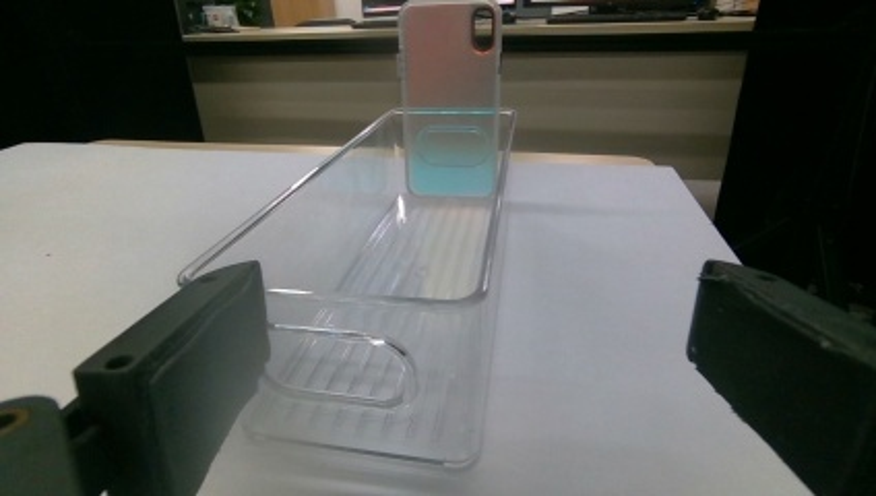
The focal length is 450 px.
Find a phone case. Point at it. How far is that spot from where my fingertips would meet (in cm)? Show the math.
Where the fingertips would meet: pixel (472, 273), depth ≈ 11.2 cm
Phone case: pixel (449, 27), depth ≈ 31.7 cm
Forward = object depth − fingertip depth = 31.7 − 11.2 = 20.5 cm
Right of the fingertips ≈ 0.0 cm
Down from the fingertips ≈ -16.2 cm
Straight-line distance = √(forward² + right² + down²) = √(20.5² + 0.0² + (-16.2)²) = 26.1 cm
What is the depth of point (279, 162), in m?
0.483
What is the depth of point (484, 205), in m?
0.355
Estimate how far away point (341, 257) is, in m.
0.269
